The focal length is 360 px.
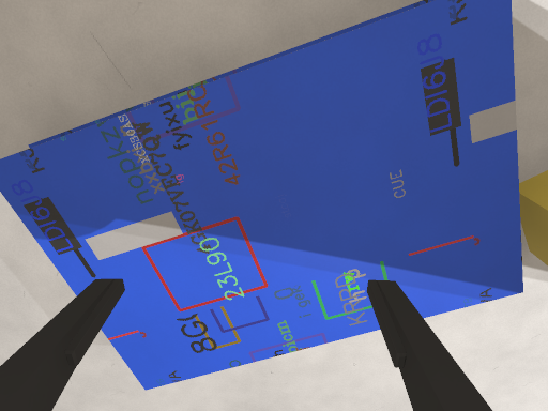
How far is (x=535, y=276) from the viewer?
0.657 ft

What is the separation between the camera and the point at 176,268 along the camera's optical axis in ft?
0.515

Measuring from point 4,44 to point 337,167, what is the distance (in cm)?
14.4

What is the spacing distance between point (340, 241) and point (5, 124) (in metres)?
0.157

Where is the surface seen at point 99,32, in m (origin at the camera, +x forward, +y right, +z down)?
(0.144, -0.071, -0.070)

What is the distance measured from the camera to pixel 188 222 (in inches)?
5.80

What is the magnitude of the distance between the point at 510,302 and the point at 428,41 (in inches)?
6.55

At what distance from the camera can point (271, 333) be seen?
0.573 ft

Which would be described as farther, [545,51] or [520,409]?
[520,409]

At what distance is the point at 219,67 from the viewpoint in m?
0.150

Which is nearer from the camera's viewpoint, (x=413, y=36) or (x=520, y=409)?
(x=413, y=36)

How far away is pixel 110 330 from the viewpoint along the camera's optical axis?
0.172 m

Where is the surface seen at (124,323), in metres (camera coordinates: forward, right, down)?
(0.170, -0.071, 0.057)

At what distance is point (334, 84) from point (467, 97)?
0.049 m

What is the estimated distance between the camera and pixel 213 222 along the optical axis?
148 millimetres

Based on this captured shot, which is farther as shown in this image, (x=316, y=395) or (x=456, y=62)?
(x=316, y=395)

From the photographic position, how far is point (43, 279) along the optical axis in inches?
7.67
